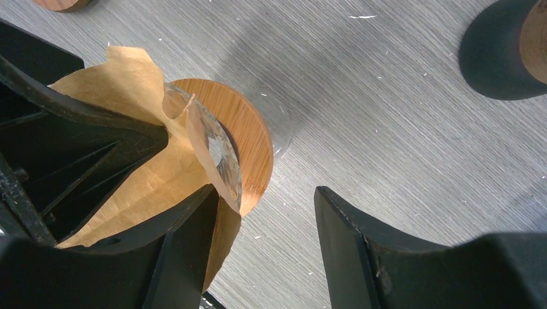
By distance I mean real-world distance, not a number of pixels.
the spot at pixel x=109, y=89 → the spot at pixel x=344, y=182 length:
25.0cm
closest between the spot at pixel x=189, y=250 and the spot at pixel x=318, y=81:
the spot at pixel x=189, y=250
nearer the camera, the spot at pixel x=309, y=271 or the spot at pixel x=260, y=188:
the spot at pixel x=260, y=188
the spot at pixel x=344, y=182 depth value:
31.1cm
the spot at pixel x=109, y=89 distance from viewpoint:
12.2cm
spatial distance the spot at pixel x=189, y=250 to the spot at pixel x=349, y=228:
5.6cm
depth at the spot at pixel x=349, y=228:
8.8cm
